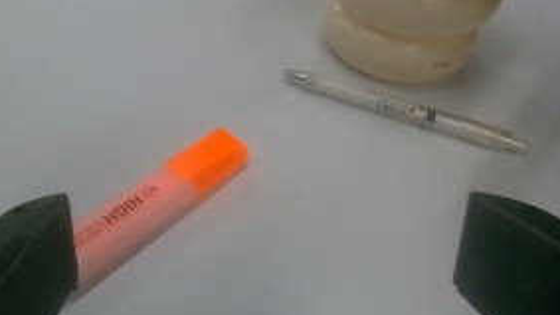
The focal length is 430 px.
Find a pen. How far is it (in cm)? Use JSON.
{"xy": [406, 111], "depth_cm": 25.7}
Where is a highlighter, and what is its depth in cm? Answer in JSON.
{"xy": [161, 201], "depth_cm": 20.2}
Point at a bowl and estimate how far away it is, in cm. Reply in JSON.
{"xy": [406, 14], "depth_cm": 24.4}
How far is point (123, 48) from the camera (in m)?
0.292
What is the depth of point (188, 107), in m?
0.260
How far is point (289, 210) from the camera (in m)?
0.217
